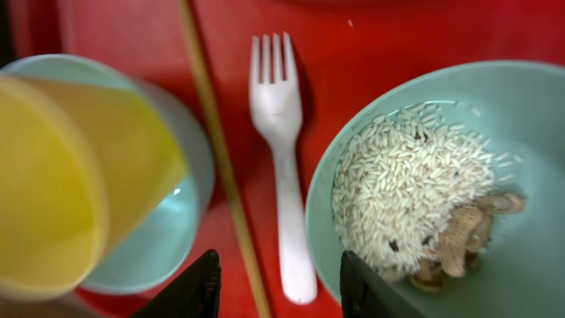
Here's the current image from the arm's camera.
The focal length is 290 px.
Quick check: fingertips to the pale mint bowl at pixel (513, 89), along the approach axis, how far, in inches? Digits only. 1.1
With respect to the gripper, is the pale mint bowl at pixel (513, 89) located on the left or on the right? right
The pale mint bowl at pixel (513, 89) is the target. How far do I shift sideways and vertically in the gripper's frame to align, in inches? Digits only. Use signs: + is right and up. (3.2, 2.0)
